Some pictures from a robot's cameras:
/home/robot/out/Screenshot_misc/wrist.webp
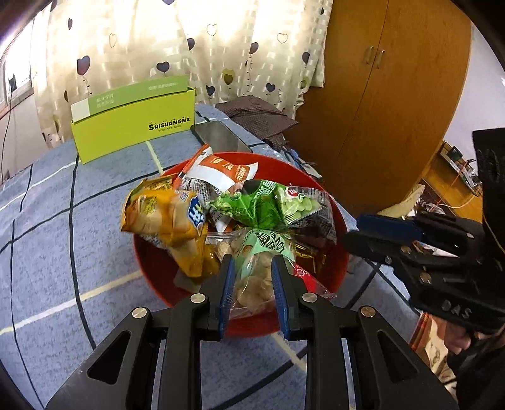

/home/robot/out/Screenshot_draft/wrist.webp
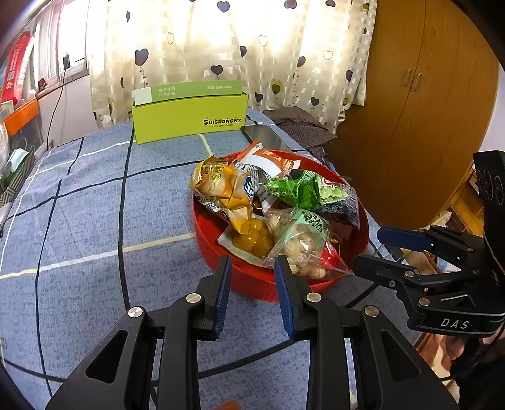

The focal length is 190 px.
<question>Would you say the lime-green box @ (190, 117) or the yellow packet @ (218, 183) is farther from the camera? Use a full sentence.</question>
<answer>Given the lime-green box @ (190, 117) and the yellow packet @ (218, 183), the farther one from the lens is the lime-green box.</answer>
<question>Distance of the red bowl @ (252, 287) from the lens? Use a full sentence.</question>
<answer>The estimated depth of the red bowl @ (252, 287) from the camera is 16.3 centimetres.</answer>
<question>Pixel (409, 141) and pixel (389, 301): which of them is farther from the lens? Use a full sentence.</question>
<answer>Between pixel (389, 301) and pixel (409, 141), the one that lies farther from the camera is pixel (409, 141).</answer>
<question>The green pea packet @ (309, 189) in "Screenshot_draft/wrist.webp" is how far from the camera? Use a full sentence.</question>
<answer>The range from the camera to the green pea packet @ (309, 189) in "Screenshot_draft/wrist.webp" is 18.6 centimetres.</answer>
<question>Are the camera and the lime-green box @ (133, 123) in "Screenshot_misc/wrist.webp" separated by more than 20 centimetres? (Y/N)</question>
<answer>Y</answer>
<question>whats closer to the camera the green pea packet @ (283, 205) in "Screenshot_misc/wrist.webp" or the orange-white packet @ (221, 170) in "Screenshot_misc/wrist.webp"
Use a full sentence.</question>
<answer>Comparing how far the green pea packet @ (283, 205) in "Screenshot_misc/wrist.webp" and the orange-white packet @ (221, 170) in "Screenshot_misc/wrist.webp" are from the camera, the nearer is the green pea packet.</answer>
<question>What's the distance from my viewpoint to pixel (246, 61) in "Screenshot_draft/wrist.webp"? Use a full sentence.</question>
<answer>Looking through the camera, pixel (246, 61) in "Screenshot_draft/wrist.webp" is about 62.2 centimetres away.</answer>
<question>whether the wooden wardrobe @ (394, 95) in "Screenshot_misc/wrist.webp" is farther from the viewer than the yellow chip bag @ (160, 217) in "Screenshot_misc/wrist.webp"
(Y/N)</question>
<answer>Y</answer>
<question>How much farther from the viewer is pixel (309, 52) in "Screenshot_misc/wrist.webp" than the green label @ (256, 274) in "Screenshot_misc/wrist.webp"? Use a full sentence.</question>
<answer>Pixel (309, 52) in "Screenshot_misc/wrist.webp" is more remote from the camera than the green label @ (256, 274) in "Screenshot_misc/wrist.webp" by 52.2 centimetres.</answer>
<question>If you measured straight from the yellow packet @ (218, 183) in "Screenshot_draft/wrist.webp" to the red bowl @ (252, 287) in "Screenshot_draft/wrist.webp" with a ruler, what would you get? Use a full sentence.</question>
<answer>The distance from the yellow packet @ (218, 183) in "Screenshot_draft/wrist.webp" to the red bowl @ (252, 287) in "Screenshot_draft/wrist.webp" is 10.0 centimetres.</answer>
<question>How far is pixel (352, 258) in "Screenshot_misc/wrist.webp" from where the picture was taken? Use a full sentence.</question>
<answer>Pixel (352, 258) in "Screenshot_misc/wrist.webp" lies at roughly 23.0 centimetres from the camera.</answer>
